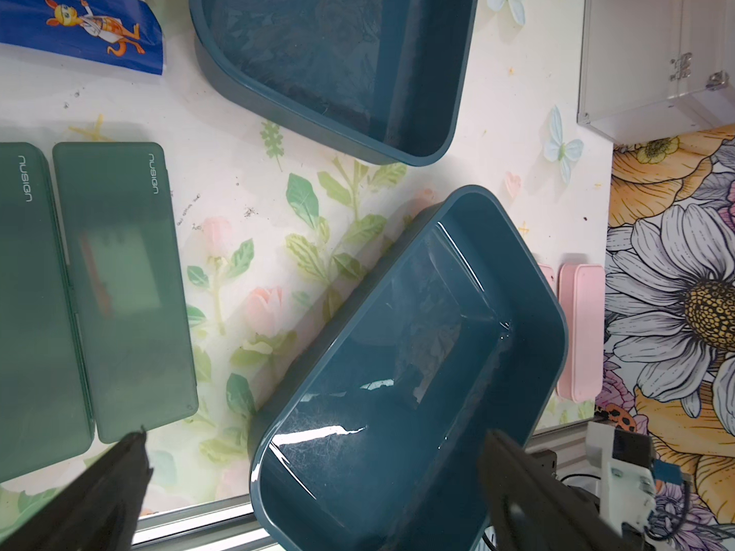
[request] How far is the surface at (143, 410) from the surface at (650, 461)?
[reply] ~437 mm
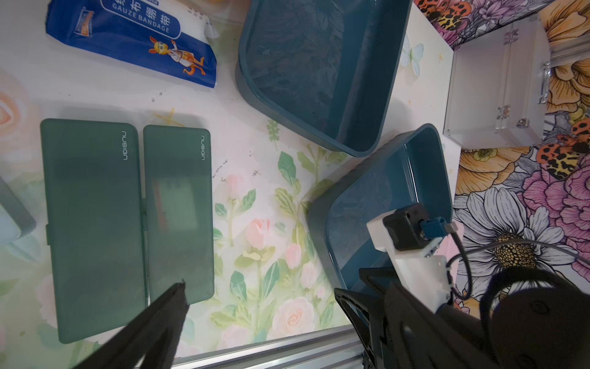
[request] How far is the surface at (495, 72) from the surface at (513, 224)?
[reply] ~390 mm
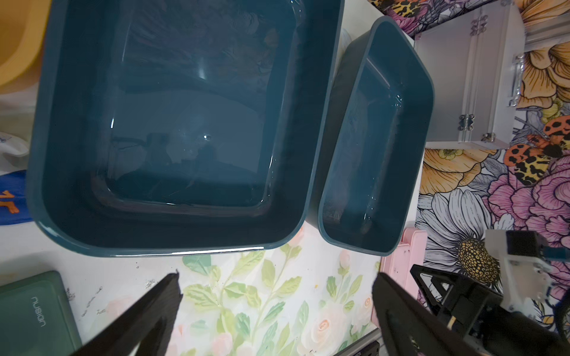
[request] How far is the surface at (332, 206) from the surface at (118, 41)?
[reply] ~371 mm
